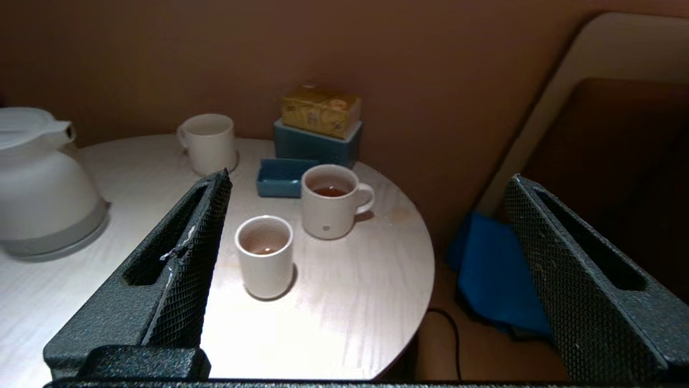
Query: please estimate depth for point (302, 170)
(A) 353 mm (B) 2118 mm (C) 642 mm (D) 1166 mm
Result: (C)
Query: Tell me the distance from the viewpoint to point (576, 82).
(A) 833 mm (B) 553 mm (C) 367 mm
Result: (B)
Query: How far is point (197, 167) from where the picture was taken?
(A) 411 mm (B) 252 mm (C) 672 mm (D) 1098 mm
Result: (C)
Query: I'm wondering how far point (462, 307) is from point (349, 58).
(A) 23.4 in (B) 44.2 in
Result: (A)
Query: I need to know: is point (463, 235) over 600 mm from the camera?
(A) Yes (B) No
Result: (A)
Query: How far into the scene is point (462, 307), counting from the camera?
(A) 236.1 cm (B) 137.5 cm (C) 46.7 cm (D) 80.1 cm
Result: (D)
